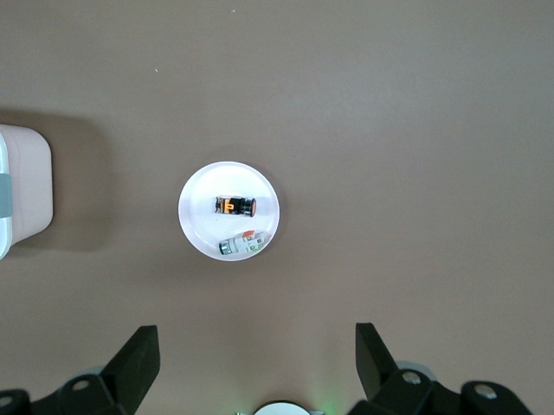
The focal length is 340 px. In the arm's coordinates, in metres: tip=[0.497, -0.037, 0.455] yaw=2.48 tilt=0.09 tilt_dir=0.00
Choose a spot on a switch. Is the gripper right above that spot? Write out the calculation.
Switch: pixel (235, 207)
Spot straight below the gripper: (287, 199)
Offset right in the picture ≈ -0.089 m
Offset up in the picture ≈ -0.009 m
Picture right, in the arm's axes = (cos(yaw), sin(yaw)) = (cos(2.48), sin(2.48)) = (-0.789, 0.614)
Picture up, in the arm's axes = (-sin(yaw), cos(yaw)) = (-0.614, -0.789)
Move = offset right · picture right + offset up · picture up = -0.089 · (-0.789, 0.614) + (-0.009) · (-0.614, -0.789) = (0.076, -0.048) m
Goal = tip + move = (0.497, -0.037) + (0.076, -0.048) = (0.573, -0.085) m
Length of the move = √(0.076² + (-0.048)²) = 0.090 m
Lined up (within 0.02 m)? 0.090 ≥ 0.02, so no
